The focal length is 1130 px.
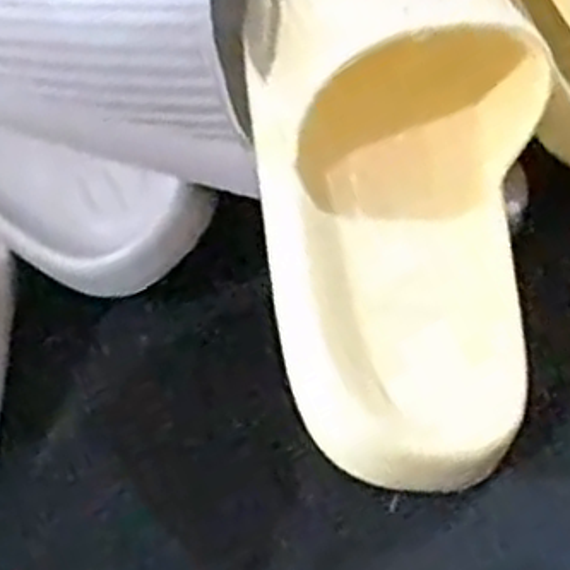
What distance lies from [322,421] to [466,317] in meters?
0.064

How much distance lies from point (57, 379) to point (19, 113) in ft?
0.336

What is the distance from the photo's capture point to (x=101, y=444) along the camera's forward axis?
1.398 ft

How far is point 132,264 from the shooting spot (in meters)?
0.451

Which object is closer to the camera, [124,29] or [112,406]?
[124,29]

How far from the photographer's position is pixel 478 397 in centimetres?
37.2

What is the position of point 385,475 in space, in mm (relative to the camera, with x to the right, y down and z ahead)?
(33, 61, 361)

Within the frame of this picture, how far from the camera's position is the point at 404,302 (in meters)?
0.390

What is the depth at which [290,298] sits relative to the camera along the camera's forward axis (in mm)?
386

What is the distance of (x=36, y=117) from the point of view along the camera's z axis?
418mm

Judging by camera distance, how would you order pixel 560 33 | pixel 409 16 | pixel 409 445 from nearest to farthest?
pixel 409 445
pixel 409 16
pixel 560 33

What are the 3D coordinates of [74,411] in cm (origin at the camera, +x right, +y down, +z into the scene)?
(-7.9, 4.8, 43.5)

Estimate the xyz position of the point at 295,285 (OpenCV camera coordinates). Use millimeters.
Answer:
(4, 0, 387)

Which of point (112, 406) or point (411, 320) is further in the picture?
point (112, 406)

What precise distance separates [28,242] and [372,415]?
0.176 meters

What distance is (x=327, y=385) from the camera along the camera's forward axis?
373 mm

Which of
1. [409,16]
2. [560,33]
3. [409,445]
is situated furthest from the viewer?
[560,33]

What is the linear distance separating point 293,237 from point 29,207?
0.134 metres

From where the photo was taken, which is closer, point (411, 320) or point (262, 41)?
point (411, 320)

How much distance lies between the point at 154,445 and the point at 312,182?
0.376 ft

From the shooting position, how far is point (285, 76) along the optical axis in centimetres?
41.3

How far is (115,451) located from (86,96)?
130 mm

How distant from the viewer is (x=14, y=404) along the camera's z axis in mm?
439
